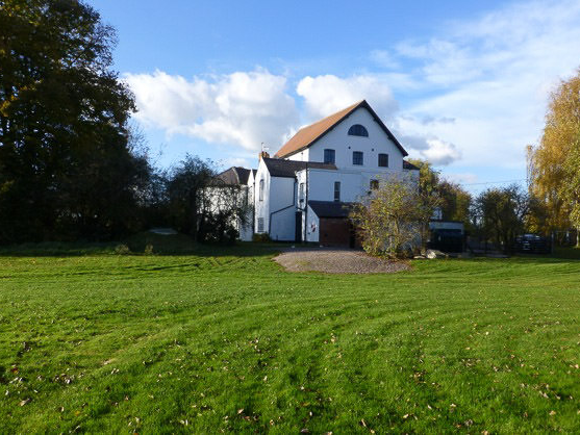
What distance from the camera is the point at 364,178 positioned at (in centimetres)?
4246

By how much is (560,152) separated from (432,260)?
1978 cm

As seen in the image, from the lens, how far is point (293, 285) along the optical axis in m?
15.6

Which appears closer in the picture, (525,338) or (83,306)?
(525,338)

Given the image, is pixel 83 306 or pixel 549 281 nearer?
pixel 83 306

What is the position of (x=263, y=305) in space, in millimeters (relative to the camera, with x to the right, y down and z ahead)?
(-628, 2123, 10907)

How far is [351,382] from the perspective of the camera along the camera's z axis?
19.3ft

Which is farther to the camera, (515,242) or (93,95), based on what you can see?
(515,242)

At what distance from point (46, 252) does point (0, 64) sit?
34.7ft

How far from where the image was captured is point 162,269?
20.9 meters

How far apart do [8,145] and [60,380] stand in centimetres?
2597

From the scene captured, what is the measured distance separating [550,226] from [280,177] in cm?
2337

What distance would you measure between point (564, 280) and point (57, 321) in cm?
2021

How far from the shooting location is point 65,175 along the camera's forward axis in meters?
28.5

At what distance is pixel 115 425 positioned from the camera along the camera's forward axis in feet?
15.7

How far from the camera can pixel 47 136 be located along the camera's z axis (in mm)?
29049

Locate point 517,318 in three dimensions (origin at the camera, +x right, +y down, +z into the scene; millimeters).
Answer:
(4871, 2178, 9690)

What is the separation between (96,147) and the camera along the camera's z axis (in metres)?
29.8

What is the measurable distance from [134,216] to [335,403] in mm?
26543

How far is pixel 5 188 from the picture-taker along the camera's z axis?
25.3m

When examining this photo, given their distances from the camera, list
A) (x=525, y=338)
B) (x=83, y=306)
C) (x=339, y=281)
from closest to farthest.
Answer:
1. (x=525, y=338)
2. (x=83, y=306)
3. (x=339, y=281)

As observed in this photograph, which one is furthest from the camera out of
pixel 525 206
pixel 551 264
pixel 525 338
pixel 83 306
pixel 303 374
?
pixel 525 206

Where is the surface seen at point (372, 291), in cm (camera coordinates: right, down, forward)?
(253, 229, 1388)
